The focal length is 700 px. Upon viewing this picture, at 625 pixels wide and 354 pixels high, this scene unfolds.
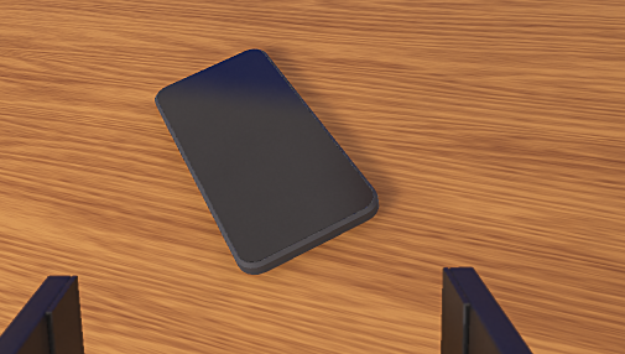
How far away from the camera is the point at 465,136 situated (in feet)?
1.11

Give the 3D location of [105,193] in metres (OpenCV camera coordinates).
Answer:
(-0.106, 0.009, 0.356)

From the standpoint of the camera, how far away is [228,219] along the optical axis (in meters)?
0.32

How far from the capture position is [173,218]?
0.34 metres

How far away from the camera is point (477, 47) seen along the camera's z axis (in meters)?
0.38

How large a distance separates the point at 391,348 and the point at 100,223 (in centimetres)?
15.7

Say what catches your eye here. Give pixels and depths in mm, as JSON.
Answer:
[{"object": "phone", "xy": [264, 161], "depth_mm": 340}]

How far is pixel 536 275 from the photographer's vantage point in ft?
0.93

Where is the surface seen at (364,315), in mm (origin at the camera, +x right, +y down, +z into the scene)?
(20, 55, 286)

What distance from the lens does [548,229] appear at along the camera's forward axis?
0.30 metres

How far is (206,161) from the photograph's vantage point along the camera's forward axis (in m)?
0.35

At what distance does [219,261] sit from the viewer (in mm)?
315
